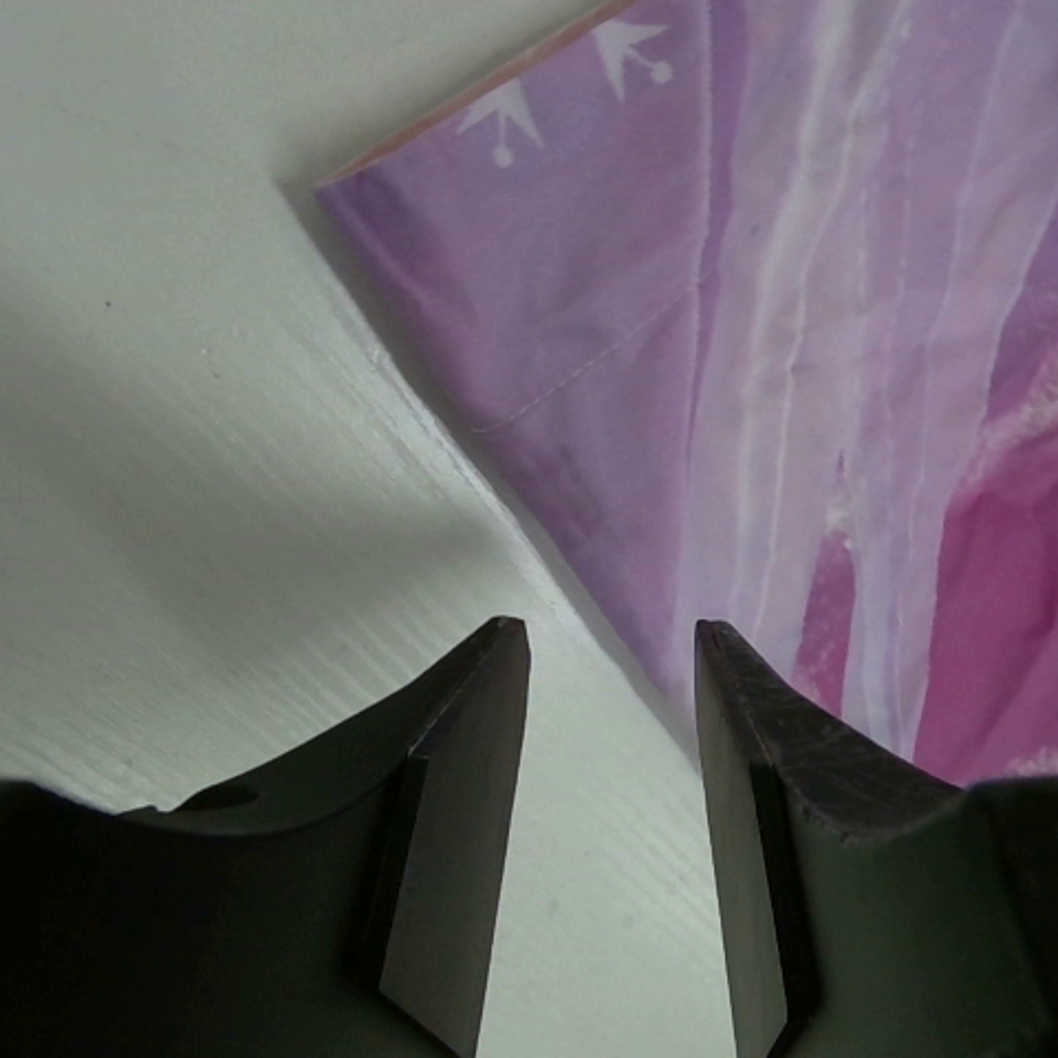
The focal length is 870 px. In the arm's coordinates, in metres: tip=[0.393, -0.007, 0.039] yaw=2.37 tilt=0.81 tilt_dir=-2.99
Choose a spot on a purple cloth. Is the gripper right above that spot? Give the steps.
Purple cloth: at (889, 336)
Where the gripper would land: (534, 592)
Gap right in the picture ≈ 0.092 m
Gap up in the picture ≈ 0.048 m
Picture right, in the arm's axes = (cos(yaw), sin(yaw)) = (cos(2.37), sin(2.37)) = (-0.717, 0.697)
Picture up, in the arm's axes = (-sin(yaw), cos(yaw)) = (-0.697, -0.717)
Move = gap right × picture right + gap up × picture up = 0.092 × (-0.717, 0.697) + 0.048 × (-0.697, -0.717) = (-0.099, 0.030) m
Target = tip + move = (0.393, -0.007) + (-0.099, 0.030) = (0.294, 0.023) m
Length of the move = √((-0.099)² + 0.030²) = 0.103 m
Lined up (within 0.02 m)? 0.103 ≥ 0.02, so no
